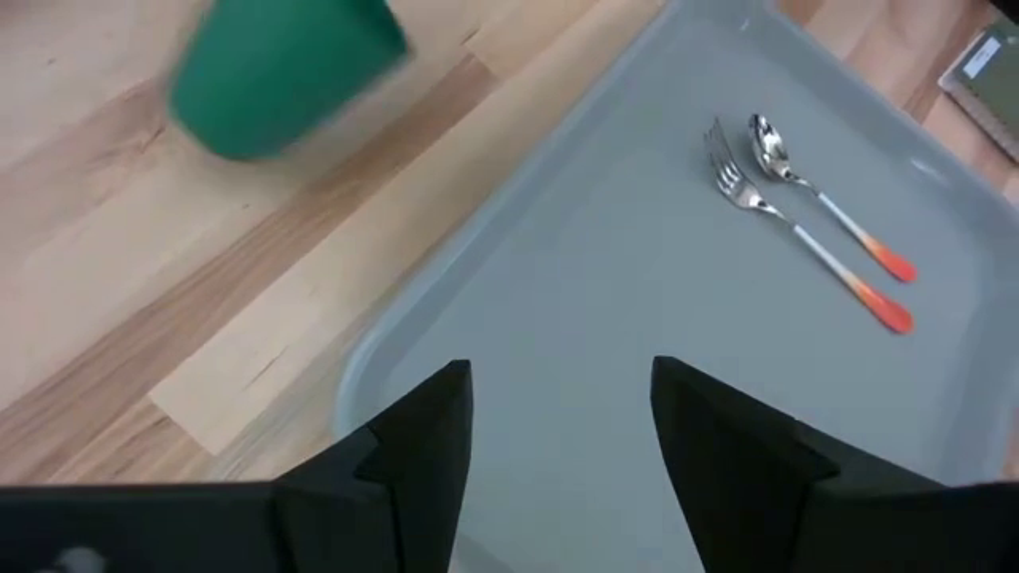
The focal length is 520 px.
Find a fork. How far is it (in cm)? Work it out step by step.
Location: (737, 188)
Edges: (705, 141), (892, 330)
Size in pixels = √((892 - 705)² + (330 - 141)²) = 266 px
Physical size ≈ 19.0 cm
Depth = focal length × physical size / size in pixels = 520 × 19.0 / 266 = 37.1 cm
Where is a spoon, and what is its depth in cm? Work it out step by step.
Location: (766, 140)
Edges: (750, 130), (901, 281)
Size in pixels = √((901 - 750)² + (281 - 130)²) = 214 px
Physical size ≈ 15.9 cm
Depth = focal length × physical size / size in pixels = 520 × 15.9 / 214 = 38.6 cm
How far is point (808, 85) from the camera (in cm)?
41.3
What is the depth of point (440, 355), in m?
0.281
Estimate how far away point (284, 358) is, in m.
0.263
